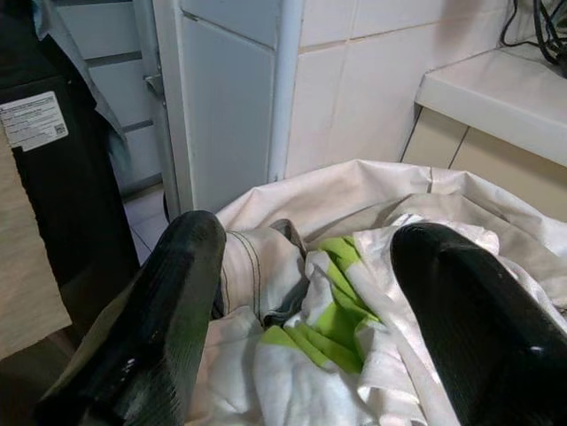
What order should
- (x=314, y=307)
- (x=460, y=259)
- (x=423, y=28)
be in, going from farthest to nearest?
(x=423, y=28) → (x=314, y=307) → (x=460, y=259)

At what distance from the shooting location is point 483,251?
7.7 centimetres

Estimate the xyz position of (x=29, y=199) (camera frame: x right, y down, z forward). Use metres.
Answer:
(-0.253, -0.009, 0.356)

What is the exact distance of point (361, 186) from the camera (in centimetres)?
33.4

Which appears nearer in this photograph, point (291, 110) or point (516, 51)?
point (291, 110)

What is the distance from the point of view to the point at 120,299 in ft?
0.210

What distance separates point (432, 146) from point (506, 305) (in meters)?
0.382

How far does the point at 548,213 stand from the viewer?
342 mm

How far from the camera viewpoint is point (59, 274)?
0.420 metres

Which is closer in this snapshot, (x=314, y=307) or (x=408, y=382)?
(x=408, y=382)

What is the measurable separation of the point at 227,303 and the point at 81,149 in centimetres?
27.5

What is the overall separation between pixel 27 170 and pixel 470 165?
0.451 metres

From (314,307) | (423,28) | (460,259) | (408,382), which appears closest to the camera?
(460,259)

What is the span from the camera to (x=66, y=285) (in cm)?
43.1

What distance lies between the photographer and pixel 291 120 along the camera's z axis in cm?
27.6

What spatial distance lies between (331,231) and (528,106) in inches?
8.96

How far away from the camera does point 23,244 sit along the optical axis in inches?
14.15

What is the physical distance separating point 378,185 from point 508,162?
13.8cm

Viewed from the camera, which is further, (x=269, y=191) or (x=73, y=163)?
(x=73, y=163)

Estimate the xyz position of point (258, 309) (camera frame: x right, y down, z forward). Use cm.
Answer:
(-1.7, 6.7, 23.9)

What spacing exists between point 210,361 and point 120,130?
1.115 ft

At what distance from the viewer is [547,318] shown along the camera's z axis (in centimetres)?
6.1

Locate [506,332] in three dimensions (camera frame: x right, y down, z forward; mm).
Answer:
(37, 21, 60)
